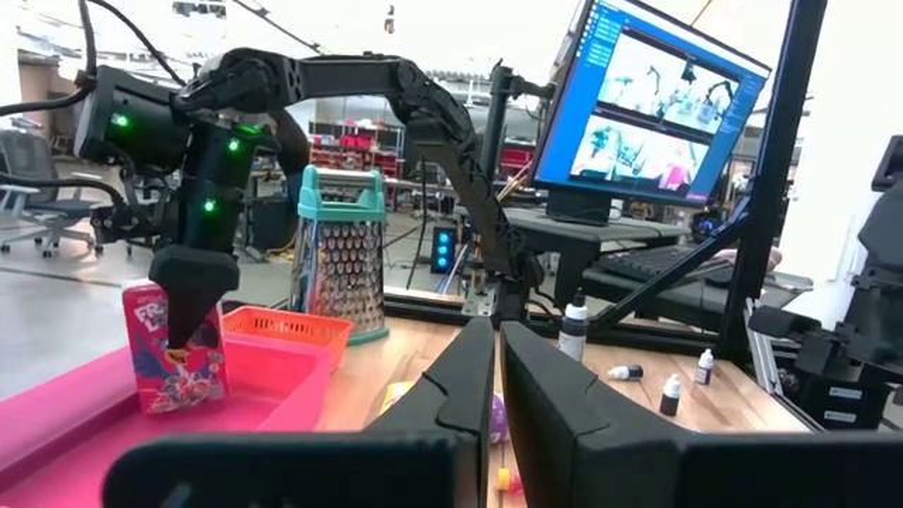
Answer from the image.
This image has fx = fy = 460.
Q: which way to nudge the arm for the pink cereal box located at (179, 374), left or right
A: left
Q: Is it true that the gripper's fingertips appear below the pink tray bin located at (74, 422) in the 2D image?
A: no
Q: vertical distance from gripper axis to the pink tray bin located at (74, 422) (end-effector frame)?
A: 0.197 metres down
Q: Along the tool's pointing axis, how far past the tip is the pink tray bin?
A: 0.205 metres
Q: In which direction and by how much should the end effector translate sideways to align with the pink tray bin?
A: 0.323 metres left
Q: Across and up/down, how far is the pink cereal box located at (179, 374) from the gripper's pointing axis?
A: 0.269 metres left / 0.191 metres down
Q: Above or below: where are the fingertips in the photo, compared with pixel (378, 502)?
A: above
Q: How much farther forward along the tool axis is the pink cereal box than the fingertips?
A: 0.264 metres
